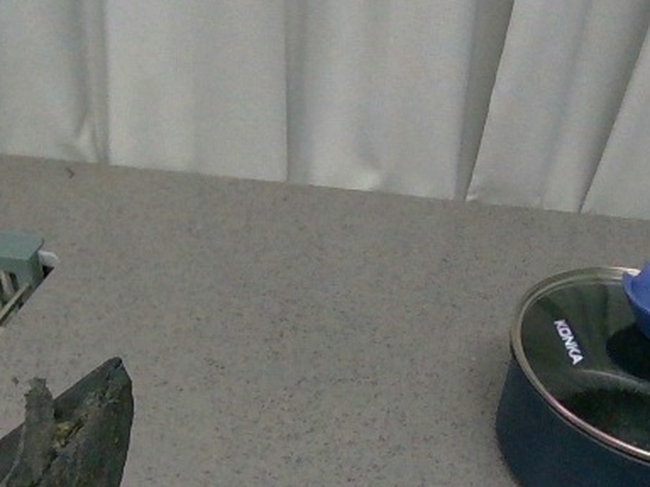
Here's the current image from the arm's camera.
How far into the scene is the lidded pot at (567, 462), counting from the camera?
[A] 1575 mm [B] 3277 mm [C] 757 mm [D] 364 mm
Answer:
[D]
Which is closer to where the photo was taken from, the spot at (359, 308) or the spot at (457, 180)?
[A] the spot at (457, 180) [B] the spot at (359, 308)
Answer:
[B]
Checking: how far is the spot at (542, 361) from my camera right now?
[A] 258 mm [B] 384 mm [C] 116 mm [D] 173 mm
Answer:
[B]
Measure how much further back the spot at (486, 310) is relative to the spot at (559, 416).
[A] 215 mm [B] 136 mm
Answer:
[A]
